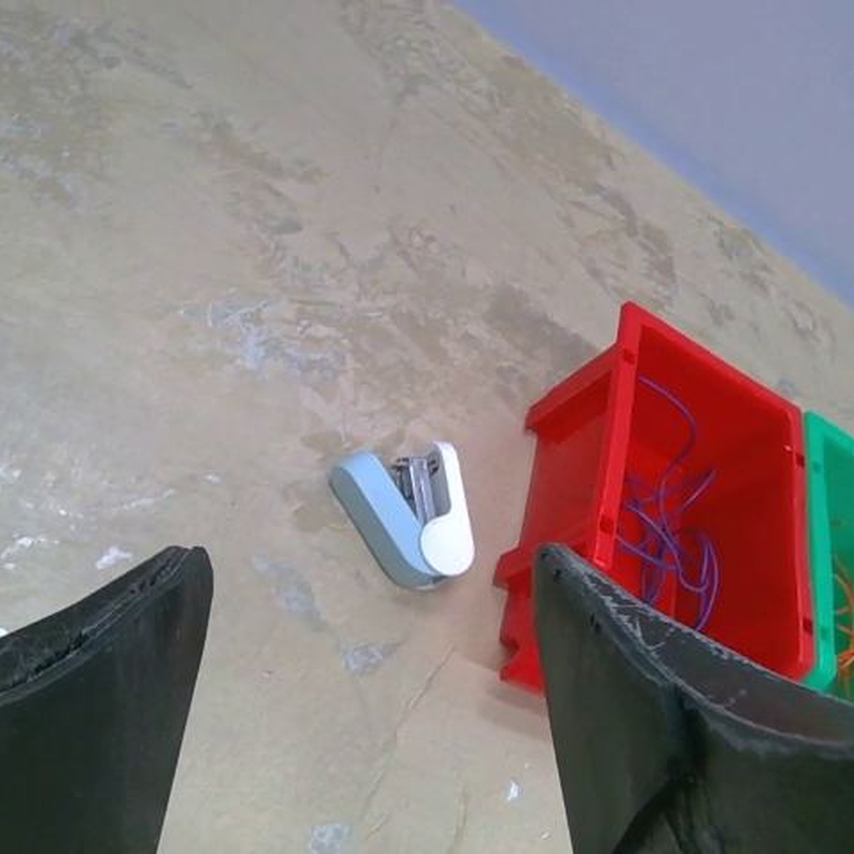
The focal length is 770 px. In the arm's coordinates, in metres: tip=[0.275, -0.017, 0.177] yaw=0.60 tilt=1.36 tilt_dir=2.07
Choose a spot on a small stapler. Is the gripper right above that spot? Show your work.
Small stapler: at (404, 499)
Spot straight below the gripper: (176, 699)
Error right in the image: about 0.080 m
Error up in the image: about 0.086 m
Image right, in the arm's axes = (cos(yaw), sin(yaw)) = (cos(0.60), sin(0.60)) = (0.825, 0.565)
Image up, in the arm's axes = (-sin(yaw), cos(yaw)) = (-0.565, 0.825)
Move = error right * image right + error up * image up = 0.080 * (0.825, 0.565) + 0.086 * (-0.565, 0.825) = (0.017, 0.116) m
Goal = tip + move = (0.275, -0.017) + (0.017, 0.116) = (0.292, 0.099) m
Distance to move = sqrt(0.017^2 + 0.116^2) = 0.117 m
Lined up (within 0.02 m)? 0.117 >= 0.02, so no
